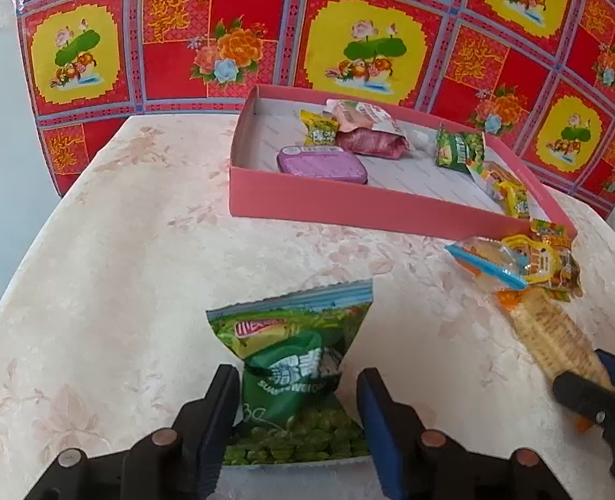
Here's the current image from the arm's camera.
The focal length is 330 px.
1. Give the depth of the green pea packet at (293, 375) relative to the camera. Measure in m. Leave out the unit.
0.091
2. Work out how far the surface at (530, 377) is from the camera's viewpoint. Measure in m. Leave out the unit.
0.143
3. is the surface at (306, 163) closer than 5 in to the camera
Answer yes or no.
no
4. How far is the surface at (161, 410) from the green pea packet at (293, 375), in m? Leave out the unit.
0.059
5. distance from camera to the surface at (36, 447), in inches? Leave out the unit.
3.0
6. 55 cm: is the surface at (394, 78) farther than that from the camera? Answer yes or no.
no
